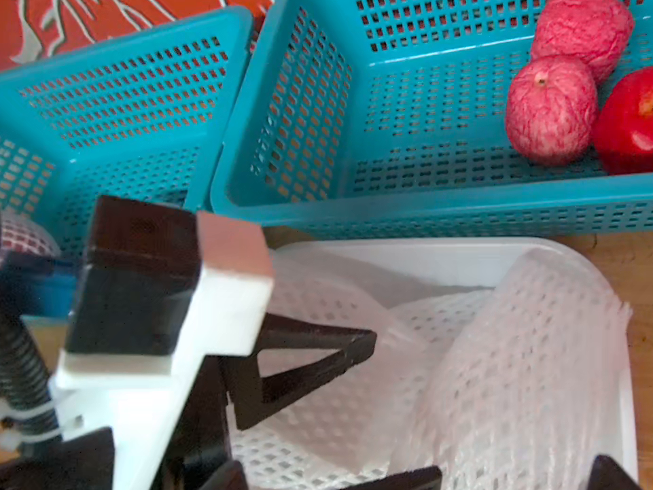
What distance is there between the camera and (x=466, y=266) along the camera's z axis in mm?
274

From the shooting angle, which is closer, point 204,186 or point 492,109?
point 204,186

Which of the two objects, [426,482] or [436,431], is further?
[436,431]

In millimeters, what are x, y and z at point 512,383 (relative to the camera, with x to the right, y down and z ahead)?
(89, 61, 205)

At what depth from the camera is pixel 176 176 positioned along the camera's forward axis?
51.9 centimetres

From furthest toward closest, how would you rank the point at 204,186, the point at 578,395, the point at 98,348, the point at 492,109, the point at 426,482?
1. the point at 492,109
2. the point at 204,186
3. the point at 578,395
4. the point at 426,482
5. the point at 98,348

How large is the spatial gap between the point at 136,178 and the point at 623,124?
0.483 m

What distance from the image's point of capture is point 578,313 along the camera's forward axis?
21.1 centimetres

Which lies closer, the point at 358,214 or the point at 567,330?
the point at 567,330

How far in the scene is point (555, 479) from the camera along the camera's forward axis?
18.6 cm

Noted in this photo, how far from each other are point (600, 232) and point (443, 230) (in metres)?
0.110

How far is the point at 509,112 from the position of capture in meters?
0.308

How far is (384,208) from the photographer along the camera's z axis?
0.255 m

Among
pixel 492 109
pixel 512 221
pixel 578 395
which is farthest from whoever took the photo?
pixel 492 109

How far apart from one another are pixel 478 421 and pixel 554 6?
28.2cm

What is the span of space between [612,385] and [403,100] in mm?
305

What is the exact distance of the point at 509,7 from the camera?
377 millimetres

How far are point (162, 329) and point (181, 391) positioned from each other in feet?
0.057

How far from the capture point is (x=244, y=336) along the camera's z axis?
0.137 m

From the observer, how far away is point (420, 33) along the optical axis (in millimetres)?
420

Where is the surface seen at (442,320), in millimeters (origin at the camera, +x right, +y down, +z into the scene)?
(77, 45, 289)

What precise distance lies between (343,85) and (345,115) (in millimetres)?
29

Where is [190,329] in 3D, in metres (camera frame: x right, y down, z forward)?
(-0.034, 0.021, 0.133)
